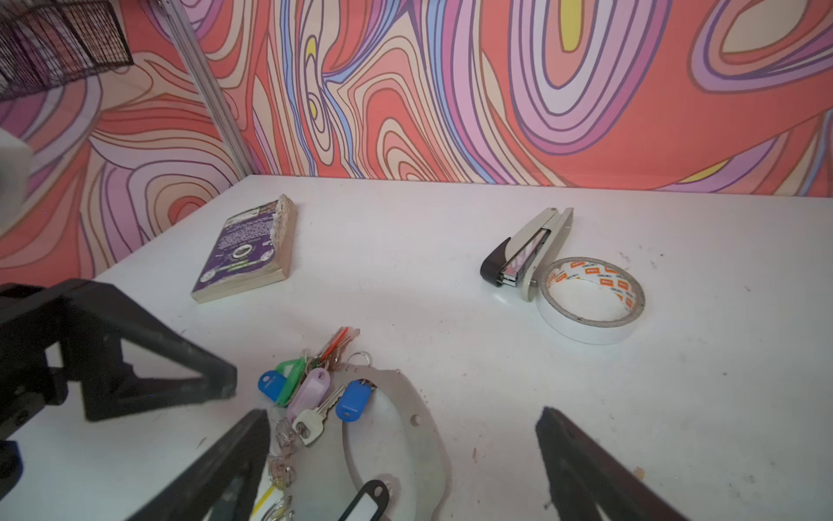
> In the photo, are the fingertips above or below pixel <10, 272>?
below
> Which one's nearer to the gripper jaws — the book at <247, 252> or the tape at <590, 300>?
the tape
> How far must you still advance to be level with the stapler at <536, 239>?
approx. 10 in
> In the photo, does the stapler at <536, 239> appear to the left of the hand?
nope
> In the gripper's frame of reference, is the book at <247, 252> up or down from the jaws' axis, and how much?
down by 4 in
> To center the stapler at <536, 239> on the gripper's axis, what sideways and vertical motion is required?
right by 7 in and down by 2 in
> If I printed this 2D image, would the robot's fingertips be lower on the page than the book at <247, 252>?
yep
